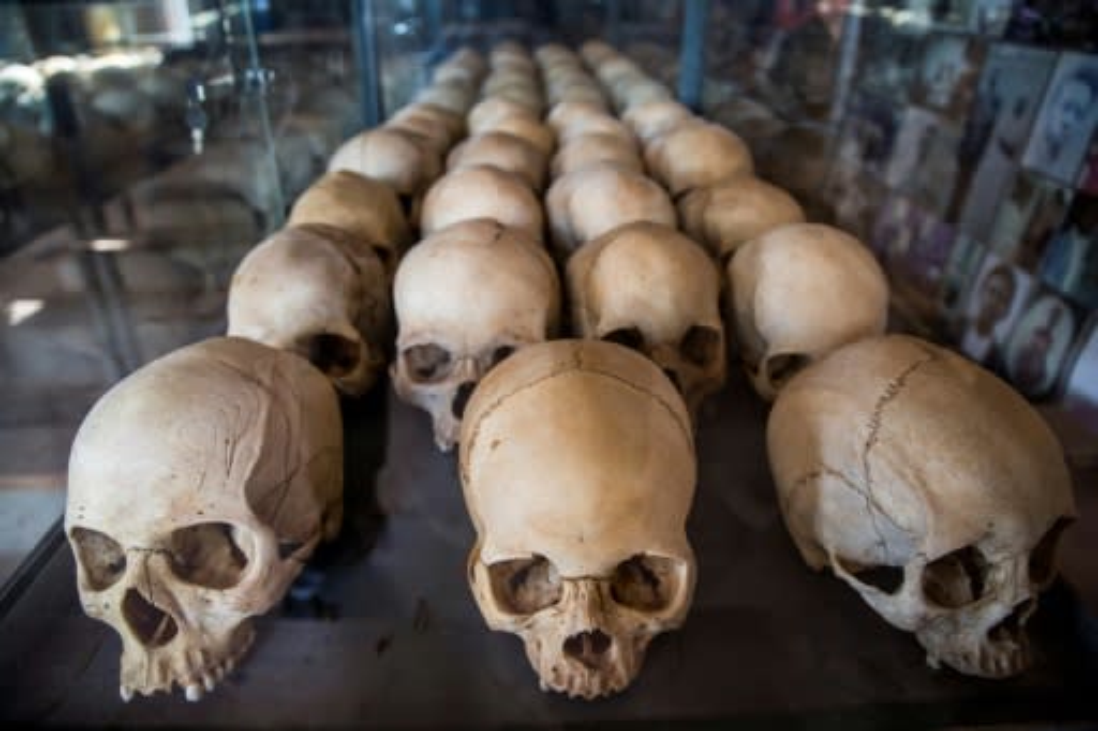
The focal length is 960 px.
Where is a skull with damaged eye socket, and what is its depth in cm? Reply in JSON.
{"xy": [582, 509], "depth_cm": 46.5}
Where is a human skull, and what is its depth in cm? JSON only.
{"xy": [202, 502], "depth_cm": 48.8}
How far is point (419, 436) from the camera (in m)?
0.688
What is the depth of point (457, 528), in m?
0.604
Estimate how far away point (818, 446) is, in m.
0.538
